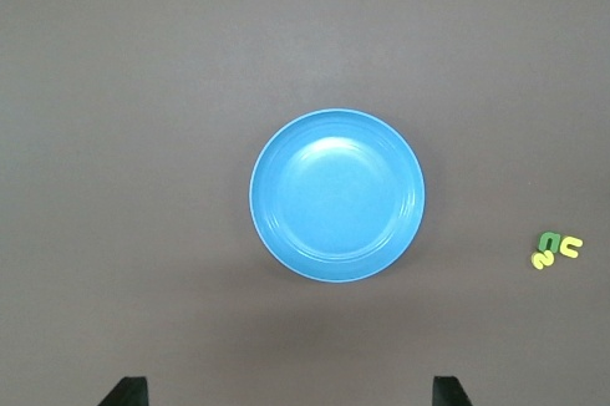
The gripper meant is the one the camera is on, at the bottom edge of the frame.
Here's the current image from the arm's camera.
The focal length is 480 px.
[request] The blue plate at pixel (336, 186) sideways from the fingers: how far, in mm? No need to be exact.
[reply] right 26
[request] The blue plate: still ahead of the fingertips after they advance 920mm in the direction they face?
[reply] No.
